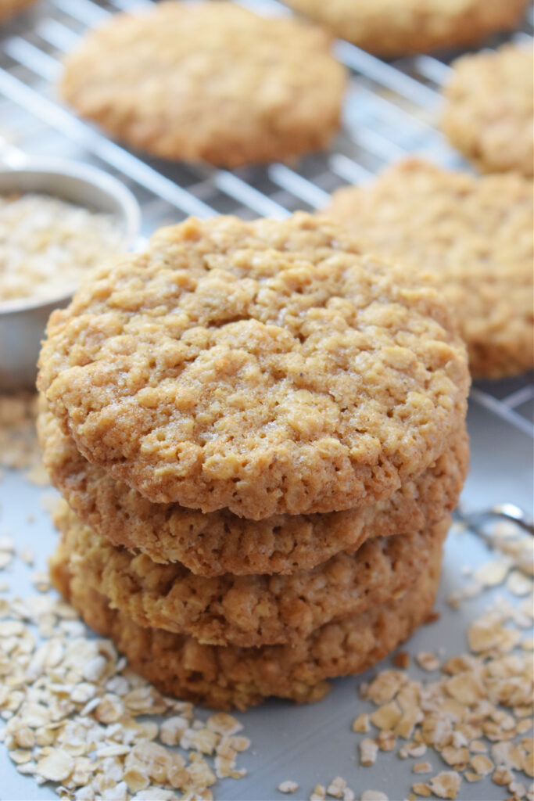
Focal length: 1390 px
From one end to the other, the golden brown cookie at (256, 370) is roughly 8.0 cm.
